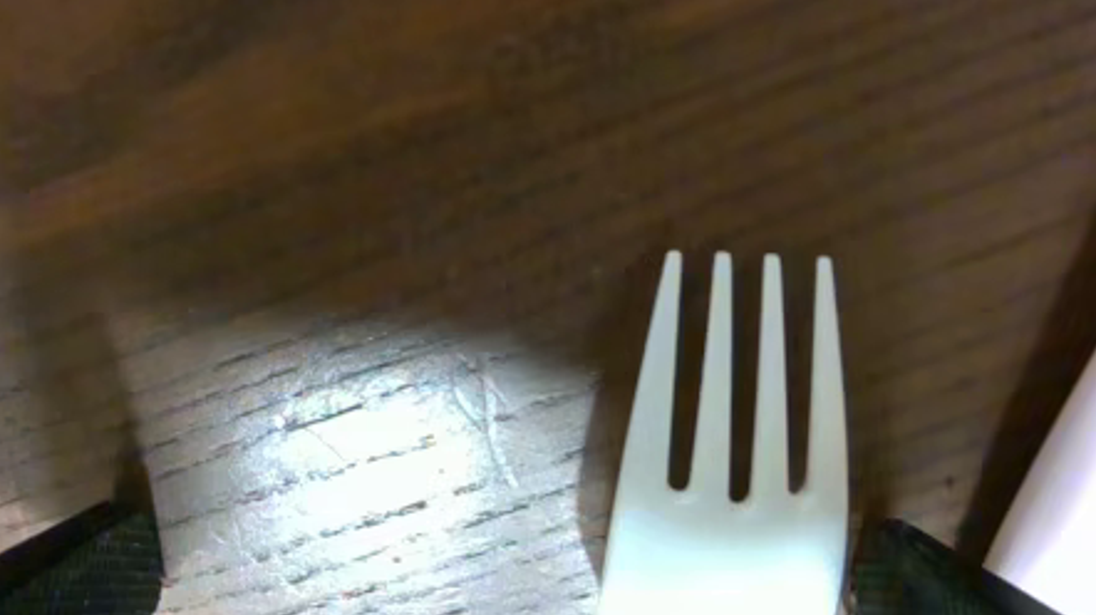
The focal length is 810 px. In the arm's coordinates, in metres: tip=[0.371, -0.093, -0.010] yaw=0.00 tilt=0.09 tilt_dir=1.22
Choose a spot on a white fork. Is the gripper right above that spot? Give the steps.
White fork: at (725, 576)
Spot straight below the gripper: (496, 559)
Gap right in the picture ≈ 0.025 m
Gap up in the picture ≈ 0.003 m
Picture right, in the arm's axes = (cos(yaw), sin(yaw)) = (cos(0.00), sin(0.00)) = (1.000, 0.000)
Picture up, in the arm's axes = (-sin(yaw), cos(yaw)) = (0.000, 1.000)
Move = gap right × picture right + gap up × picture up = 0.025 × (1.000, 0.000) + 0.003 × (0.000, 1.000) = (0.025, 0.003) m
New position = tip + move = (0.371, -0.093) + (0.025, 0.003) = (0.396, -0.090) m
Length of the move = √(0.025² + 0.003²) = 0.025 m
Lined up (within 0.02 m)? 0.025 ≥ 0.02, so no
